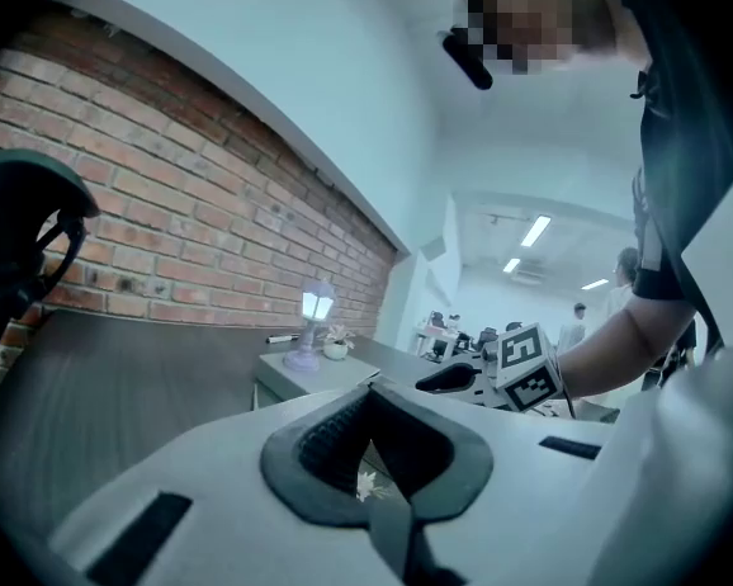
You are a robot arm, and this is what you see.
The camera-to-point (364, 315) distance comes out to one hundred thirty-seven centimetres.
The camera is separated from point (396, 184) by one hundred eight centimetres.
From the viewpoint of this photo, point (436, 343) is three hundred forty-six centimetres away.
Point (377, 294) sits one hundred forty-eight centimetres from the camera.
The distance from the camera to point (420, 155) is one hundred thirty-two centimetres.
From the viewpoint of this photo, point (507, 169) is one hundred thirty-one centimetres away.
